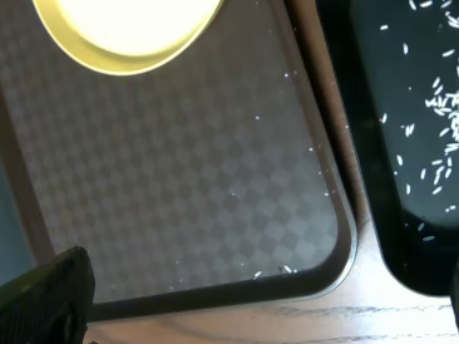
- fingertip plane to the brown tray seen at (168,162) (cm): 20.2
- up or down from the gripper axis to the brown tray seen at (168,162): down
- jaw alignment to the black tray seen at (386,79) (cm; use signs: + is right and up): [7.0, 0.1]
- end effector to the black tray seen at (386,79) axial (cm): 16.3
